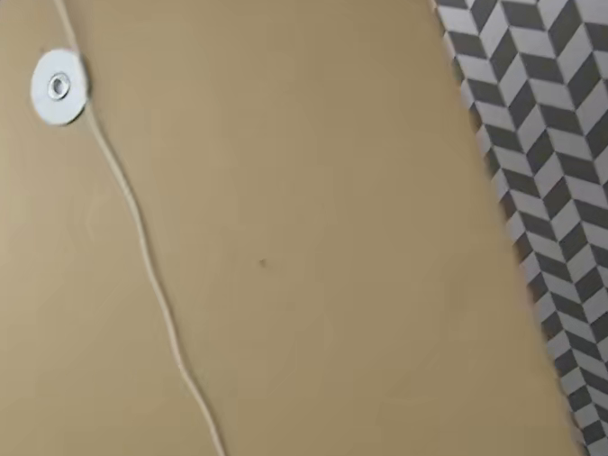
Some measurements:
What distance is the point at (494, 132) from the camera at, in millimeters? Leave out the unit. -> 571
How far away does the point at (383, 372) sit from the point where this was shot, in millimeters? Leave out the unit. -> 162
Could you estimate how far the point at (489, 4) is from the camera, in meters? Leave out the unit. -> 0.524
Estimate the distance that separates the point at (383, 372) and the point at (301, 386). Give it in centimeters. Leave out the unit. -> 2.4
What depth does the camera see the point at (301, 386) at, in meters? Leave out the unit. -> 0.171
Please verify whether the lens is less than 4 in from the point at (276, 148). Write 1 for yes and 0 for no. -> 0
